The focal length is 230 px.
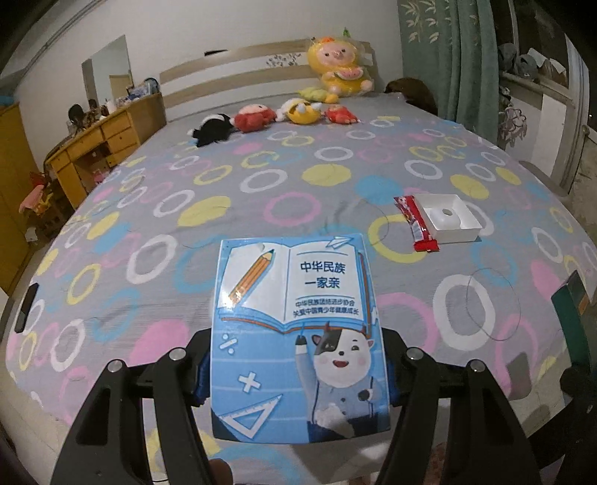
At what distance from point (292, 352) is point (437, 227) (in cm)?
34.5

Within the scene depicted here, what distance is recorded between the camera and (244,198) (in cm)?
43.4

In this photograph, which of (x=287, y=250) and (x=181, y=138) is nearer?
(x=287, y=250)

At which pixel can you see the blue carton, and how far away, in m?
[299,336], 0.075 m

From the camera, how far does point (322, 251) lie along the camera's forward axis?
0.300ft

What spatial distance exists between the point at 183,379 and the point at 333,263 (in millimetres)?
72

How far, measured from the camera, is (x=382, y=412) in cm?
6.0

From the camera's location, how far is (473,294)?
22.7 cm

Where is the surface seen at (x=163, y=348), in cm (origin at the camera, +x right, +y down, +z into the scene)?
(-15.7, 11.6, 22.1)

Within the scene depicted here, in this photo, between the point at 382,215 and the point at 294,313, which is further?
the point at 382,215

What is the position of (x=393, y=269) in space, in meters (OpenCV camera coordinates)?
(0.126, 0.024, 0.278)

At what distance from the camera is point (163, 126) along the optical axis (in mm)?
1543

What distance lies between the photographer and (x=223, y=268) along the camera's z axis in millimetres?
91

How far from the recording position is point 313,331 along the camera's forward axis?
0.247 ft

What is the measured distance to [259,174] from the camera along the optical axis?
510 millimetres

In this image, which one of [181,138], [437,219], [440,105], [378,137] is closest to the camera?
[437,219]

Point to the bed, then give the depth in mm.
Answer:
(149,209), 467 mm

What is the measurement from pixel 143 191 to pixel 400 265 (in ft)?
2.231

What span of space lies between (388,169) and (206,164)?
506mm
